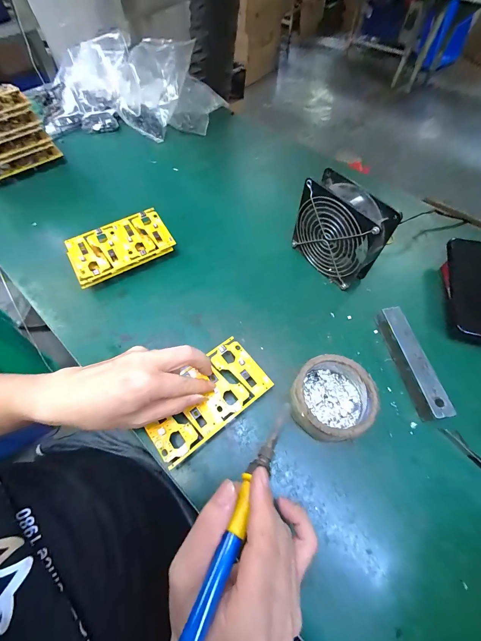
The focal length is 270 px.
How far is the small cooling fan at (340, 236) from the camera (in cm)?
37.7
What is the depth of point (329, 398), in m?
0.278
